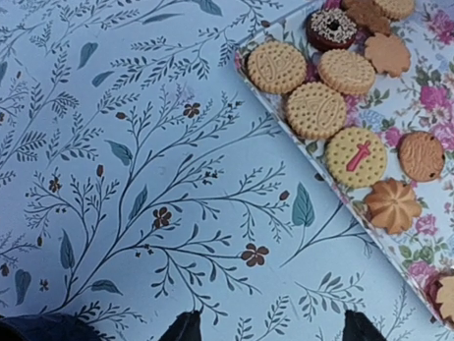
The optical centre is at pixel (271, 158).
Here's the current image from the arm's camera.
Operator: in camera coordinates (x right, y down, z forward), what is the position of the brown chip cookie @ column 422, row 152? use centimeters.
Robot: [12.1, -0.5, 25.1]
